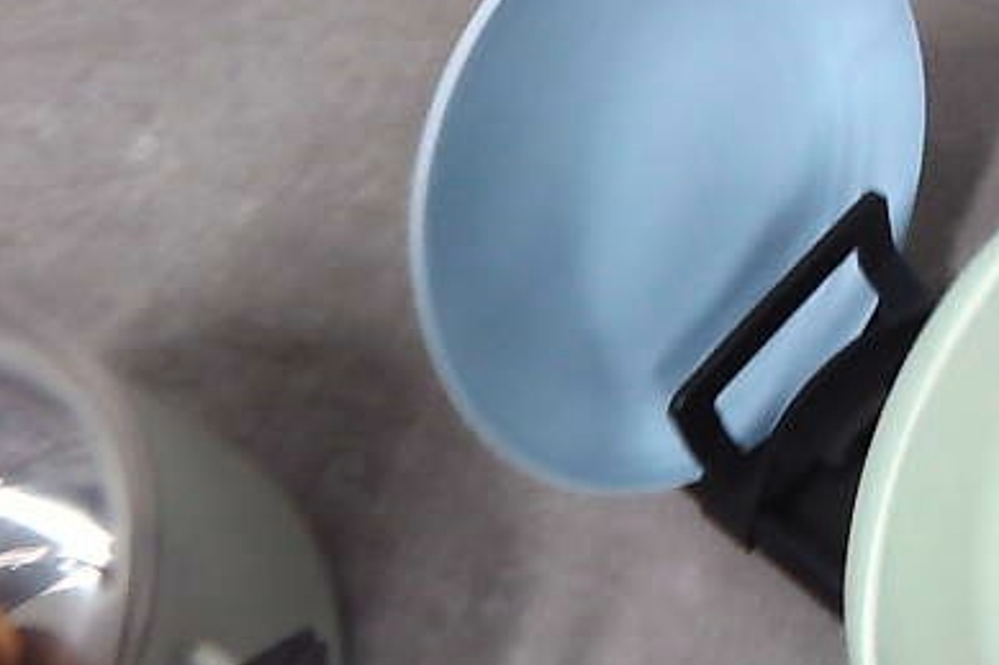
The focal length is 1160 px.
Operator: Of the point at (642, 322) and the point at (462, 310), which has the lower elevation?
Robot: The point at (642, 322).
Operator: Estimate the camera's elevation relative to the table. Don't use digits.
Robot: Forty centimetres.
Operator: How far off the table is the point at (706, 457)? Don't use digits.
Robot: Four centimetres.
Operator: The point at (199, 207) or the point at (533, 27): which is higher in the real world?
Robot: The point at (533, 27).
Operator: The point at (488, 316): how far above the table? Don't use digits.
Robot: Twelve centimetres.
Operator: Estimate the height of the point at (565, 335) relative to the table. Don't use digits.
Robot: Nine centimetres.
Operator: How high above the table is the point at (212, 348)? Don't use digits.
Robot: Zero centimetres.
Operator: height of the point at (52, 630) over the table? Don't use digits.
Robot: Four centimetres.
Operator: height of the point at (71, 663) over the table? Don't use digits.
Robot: Three centimetres.
